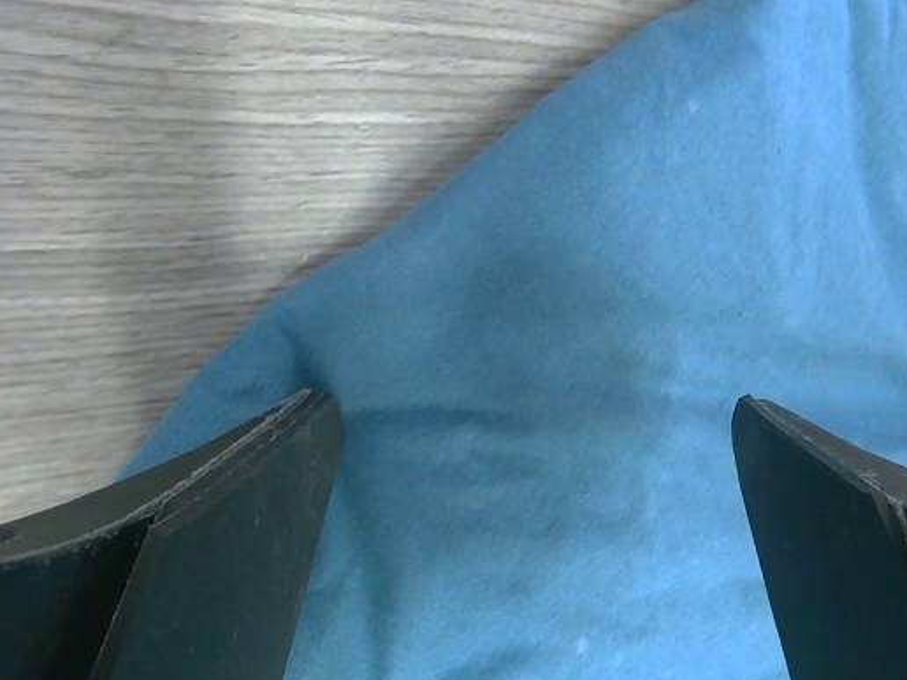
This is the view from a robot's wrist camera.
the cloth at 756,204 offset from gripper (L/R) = Right: 5.9 centimetres.
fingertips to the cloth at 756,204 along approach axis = 6.0 centimetres.
